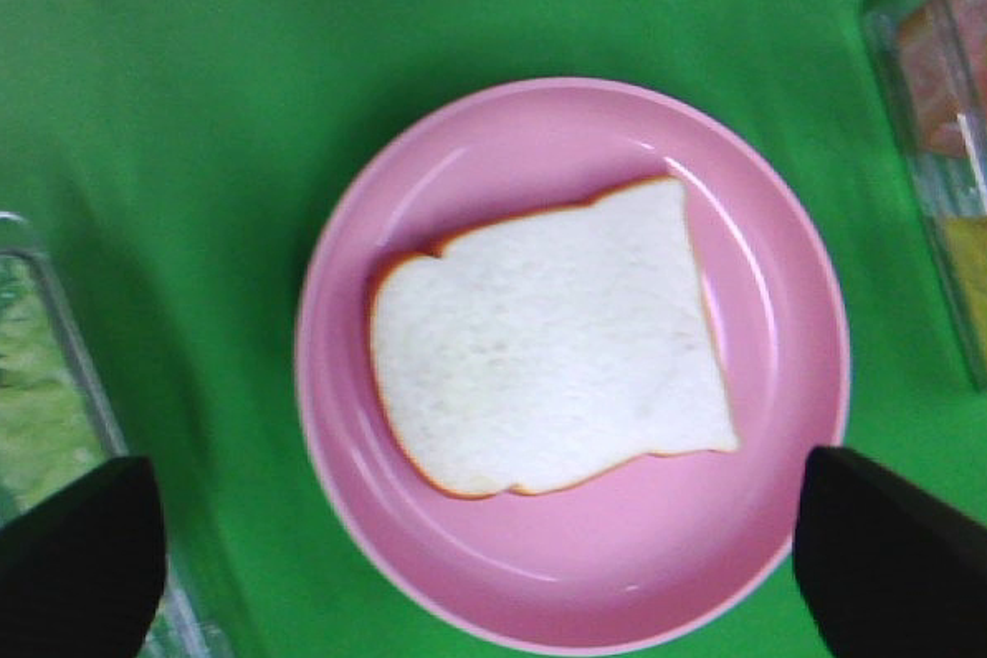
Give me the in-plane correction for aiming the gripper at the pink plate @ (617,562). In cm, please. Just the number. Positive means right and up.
[+5.7, -14.2]
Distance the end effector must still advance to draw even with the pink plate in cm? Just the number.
16.4
